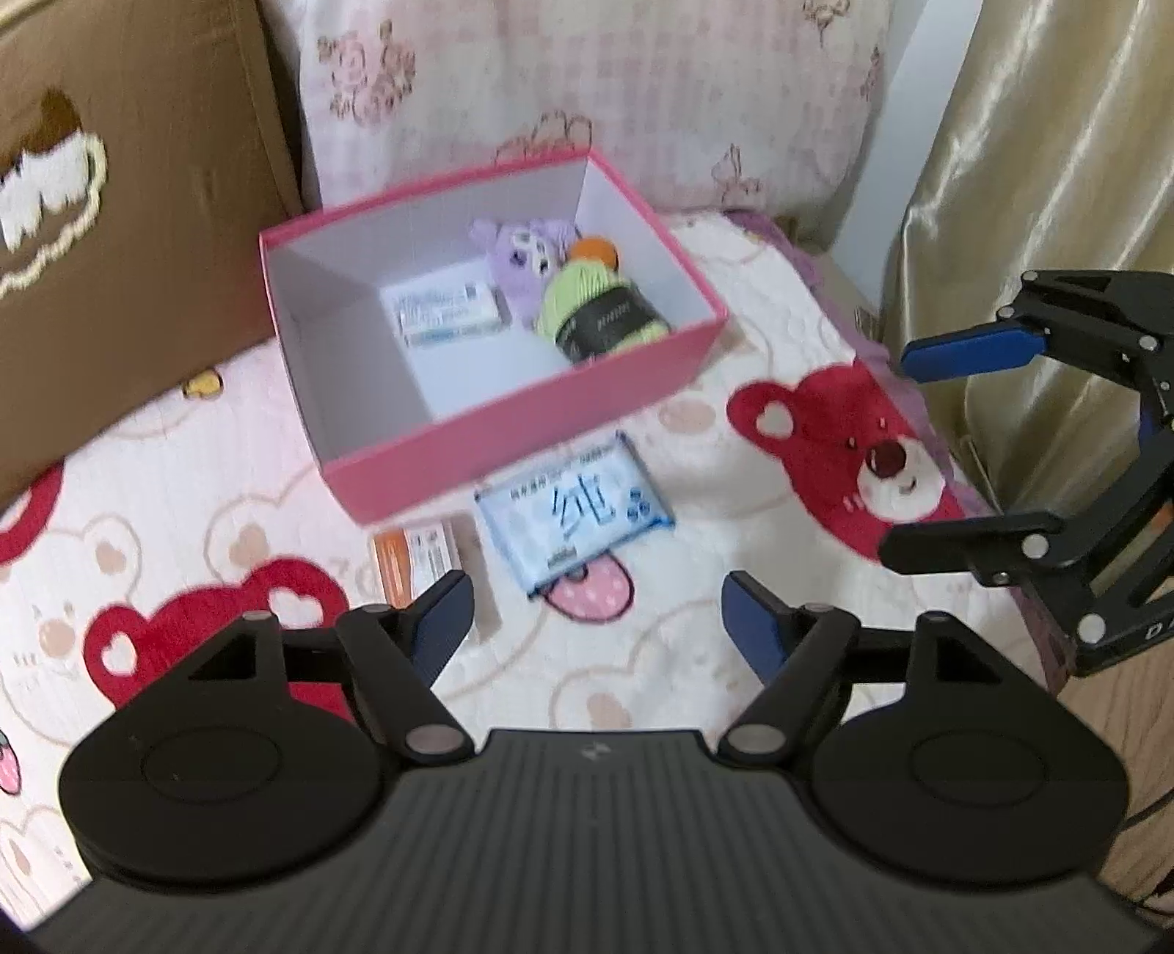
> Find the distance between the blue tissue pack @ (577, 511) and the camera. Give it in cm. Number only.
39.2
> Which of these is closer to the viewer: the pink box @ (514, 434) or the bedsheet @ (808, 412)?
pink box
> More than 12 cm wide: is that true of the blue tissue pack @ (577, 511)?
No.
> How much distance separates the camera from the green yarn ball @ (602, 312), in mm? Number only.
399
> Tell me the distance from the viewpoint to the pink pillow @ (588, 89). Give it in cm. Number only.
38.2
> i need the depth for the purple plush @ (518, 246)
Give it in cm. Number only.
44.3
